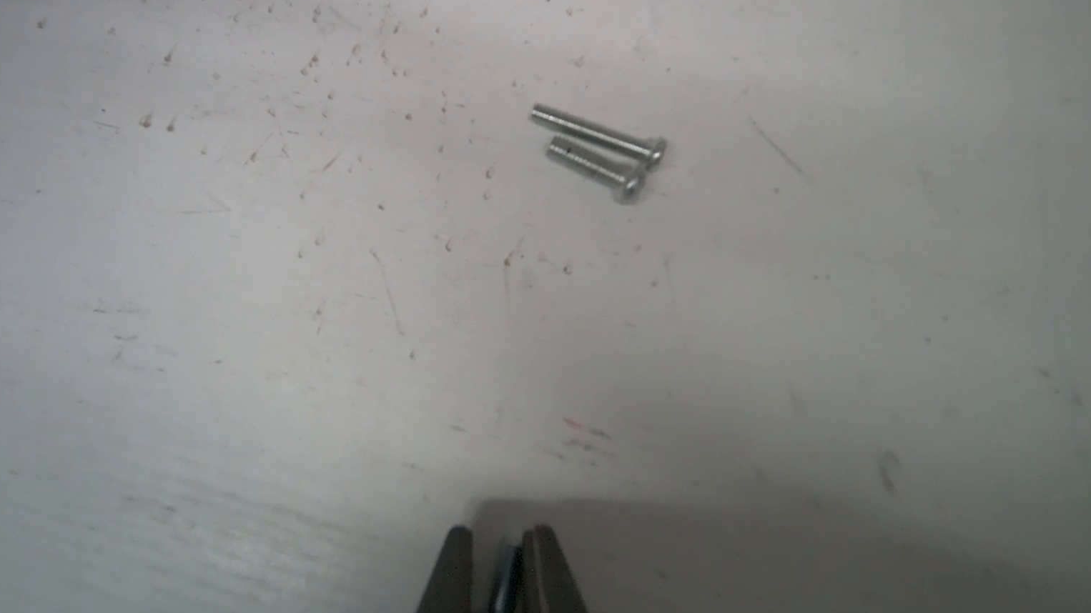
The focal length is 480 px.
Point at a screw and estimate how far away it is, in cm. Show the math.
Location: (624, 174)
Opposite edges: (548, 154), (642, 186)
Size in pixels = sqrt((642 - 548)**2 + (186 - 154)**2) = 99 px
Actual size ~ 2.3 cm
Depth = focal length * actual size / size in pixels = 480 * 2.3 / 99 = 11.2 cm
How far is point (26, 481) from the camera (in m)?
0.102
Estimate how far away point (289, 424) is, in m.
0.104
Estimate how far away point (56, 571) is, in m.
0.099
